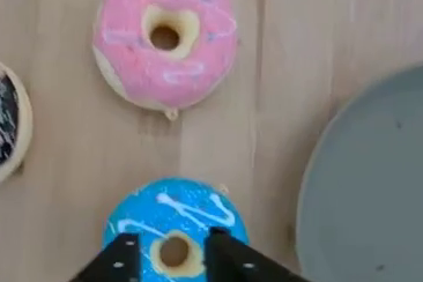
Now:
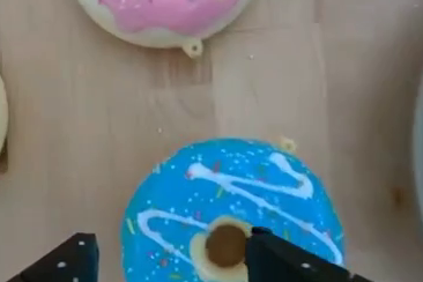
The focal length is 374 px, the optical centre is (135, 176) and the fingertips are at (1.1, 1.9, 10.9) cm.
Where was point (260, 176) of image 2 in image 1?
[202, 207]
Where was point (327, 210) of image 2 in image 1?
[241, 235]
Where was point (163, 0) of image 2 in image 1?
[158, 83]
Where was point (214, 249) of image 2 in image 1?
[165, 252]
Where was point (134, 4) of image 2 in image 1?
[139, 80]
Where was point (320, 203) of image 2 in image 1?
[238, 230]
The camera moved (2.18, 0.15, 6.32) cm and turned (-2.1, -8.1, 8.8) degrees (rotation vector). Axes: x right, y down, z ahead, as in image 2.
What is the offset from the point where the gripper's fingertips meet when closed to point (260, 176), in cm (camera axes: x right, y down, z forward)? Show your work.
Match in image 1: (202, 207)
Lens distortion: small
Corrected for the turn = (202, 207) rotated by (2.1, 8.1, -8.8) degrees = (261, 179)
Parallax in y = 179 - 176 = 3 px, too small to triangulate
Depth by eye ≈ 13.6 cm
Right of the camera = (x - centre x) · depth / focal length = (260 - 135) · 13.6 / 374 = 4.5 cm
Down from the camera = (y - centre y) · depth / focal length = (176 - 176) · 13.6 / 374 = 0.0 cm
Offset = (right, down, depth) - fingertips = (4.5, 0.0, 13.6) - (1.1, 1.9, 10.9) = (3.4, -1.9, 2.7) cm
Would the fingertips close on that exact spot? no
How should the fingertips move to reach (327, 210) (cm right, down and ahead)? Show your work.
Match in image 1: (241, 235)
Lens distortion: small
Corrected for the turn = (241, 235) rotated by (2.1, 8.1, -8.8) degrees = (307, 202)
Parallax in x = 307 - 327 = -20 px
Pixels from centre = 307 - 135 = 172 px
Depth = (focal length · move right - pixels from centre · move ahead) / parallax = (374 · 2.18 - 172 · 6.32) / (-20) = (815.32 - 1087.04) / (-20) = -271.72 / (-20) = 13.6 cm
Right of the camera = (x - centre x) · depth / focal length = (327 - 135) · 13.6 / 374 = 7.0 cm
Down from the camera = (y - centre y) · depth / focal length = (210 - 176) · 13.6 / 374 = 1.2 cm
Offset = (right, down, depth) - fingertips = (7.0, 1.2, 13.6) - (1.1, 1.9, 10.9) = (5.9, -0.7, 2.7) cm
Would the fingertips close on that exact spot? no
